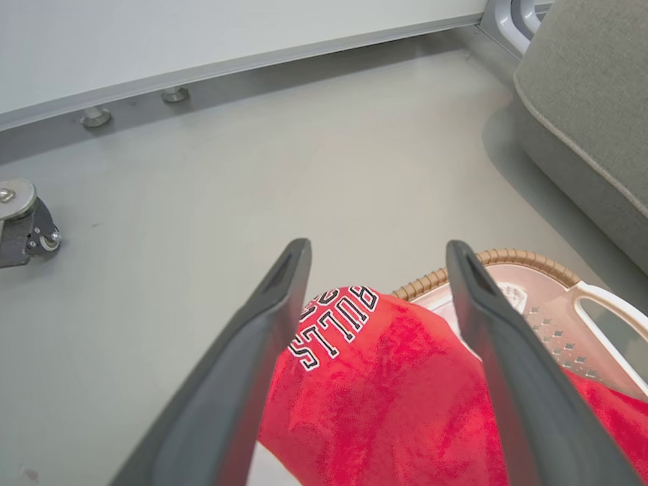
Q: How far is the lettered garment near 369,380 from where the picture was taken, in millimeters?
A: Approx. 192 millimeters
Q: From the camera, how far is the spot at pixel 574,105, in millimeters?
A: Approx. 325 millimeters
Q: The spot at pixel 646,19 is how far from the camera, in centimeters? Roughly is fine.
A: Approx. 24 centimeters
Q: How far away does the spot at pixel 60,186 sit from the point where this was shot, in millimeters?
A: Approx. 447 millimeters
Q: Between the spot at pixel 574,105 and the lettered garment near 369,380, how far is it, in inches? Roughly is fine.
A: Approx. 14 inches
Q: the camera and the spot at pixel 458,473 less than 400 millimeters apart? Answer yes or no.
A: Yes
